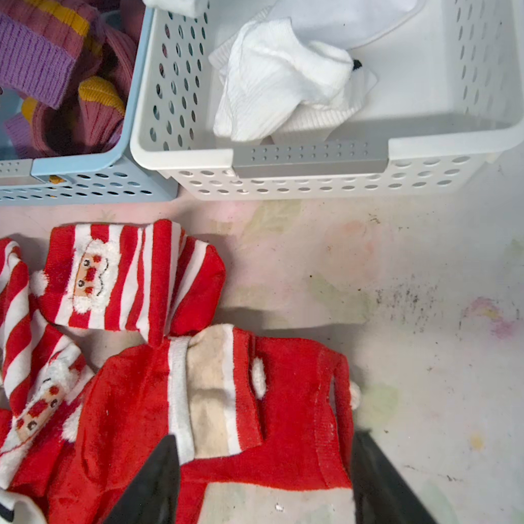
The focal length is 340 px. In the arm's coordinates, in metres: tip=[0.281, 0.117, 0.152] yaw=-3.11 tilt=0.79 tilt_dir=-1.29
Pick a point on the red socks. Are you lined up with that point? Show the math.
Red socks: at (291, 383)
Spot straight below the gripper: (307, 400)
Gap right in the picture ≈ -0.011 m
Gap up in the picture ≈ 0.009 m
Picture right, in the arm's axes = (cos(yaw), sin(yaw)) = (cos(-3.11), sin(-3.11)) = (-1.000, -0.032)
Picture up, in the arm's axes = (-sin(yaw), cos(yaw)) = (0.032, -1.000)
Move = gap right × picture right + gap up × picture up = -0.011 × (-1.000, -0.032) + 0.009 × (0.032, -1.000) = (0.011, -0.009) m
Target = tip + move = (0.281, 0.117) + (0.011, -0.009) = (0.292, 0.108) m
Length of the move = √(0.011² + (-0.009)²) = 0.014 m
Lined up (within 0.02 m)? 0.014 < 0.02, so yes
